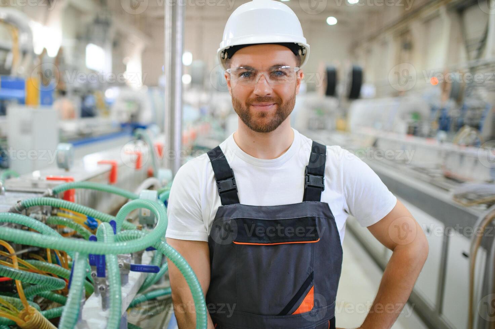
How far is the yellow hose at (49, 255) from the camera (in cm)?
123.6
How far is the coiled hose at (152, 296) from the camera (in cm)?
147.2
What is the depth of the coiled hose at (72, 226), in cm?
126.4
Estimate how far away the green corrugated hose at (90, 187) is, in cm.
139.9
